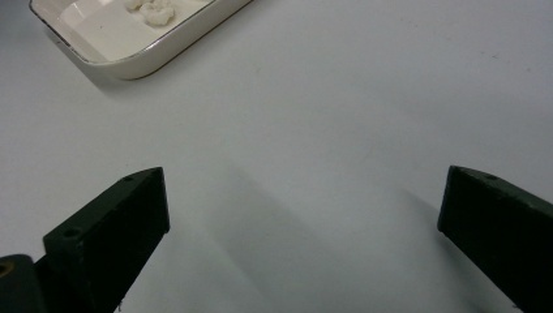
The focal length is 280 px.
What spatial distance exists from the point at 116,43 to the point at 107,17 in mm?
39

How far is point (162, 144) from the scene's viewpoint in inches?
5.55

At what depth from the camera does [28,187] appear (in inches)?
5.55

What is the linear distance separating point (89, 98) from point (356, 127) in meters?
0.156

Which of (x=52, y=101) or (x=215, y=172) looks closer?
(x=215, y=172)

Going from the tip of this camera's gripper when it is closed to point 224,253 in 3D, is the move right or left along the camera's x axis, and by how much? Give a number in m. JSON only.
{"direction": "left", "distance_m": 0.028}

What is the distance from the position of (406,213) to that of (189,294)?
8.4cm

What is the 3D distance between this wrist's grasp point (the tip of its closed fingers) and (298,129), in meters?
0.027

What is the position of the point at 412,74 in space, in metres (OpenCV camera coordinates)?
(0.067, -0.040, 0.138)

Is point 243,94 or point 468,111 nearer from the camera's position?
point 468,111

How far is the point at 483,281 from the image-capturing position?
8.9 cm

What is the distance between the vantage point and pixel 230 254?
0.106m

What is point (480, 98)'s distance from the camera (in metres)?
0.124

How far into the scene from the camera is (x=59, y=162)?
146 mm

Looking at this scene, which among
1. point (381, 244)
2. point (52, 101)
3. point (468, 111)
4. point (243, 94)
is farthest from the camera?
point (52, 101)

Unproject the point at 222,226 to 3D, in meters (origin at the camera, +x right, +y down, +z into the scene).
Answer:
(-0.021, 0.028, 0.113)

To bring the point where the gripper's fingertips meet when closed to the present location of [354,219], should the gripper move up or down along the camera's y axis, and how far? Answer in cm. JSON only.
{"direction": "down", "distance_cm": 1.7}

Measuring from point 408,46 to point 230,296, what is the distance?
5.73 inches

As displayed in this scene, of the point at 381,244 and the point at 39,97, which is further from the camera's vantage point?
the point at 39,97

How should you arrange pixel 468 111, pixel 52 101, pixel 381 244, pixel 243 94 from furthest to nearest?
pixel 52 101
pixel 243 94
pixel 468 111
pixel 381 244

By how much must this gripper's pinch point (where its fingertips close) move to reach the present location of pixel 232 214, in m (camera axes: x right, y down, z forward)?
(-0.026, 0.017, 0.003)

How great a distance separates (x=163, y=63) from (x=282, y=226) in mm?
124

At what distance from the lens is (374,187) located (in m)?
0.111

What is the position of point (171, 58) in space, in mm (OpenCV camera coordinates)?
(-63, -59, 171)

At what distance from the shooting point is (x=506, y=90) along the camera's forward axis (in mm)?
124

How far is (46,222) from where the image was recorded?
12.8 cm

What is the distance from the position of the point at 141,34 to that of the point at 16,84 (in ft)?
0.298
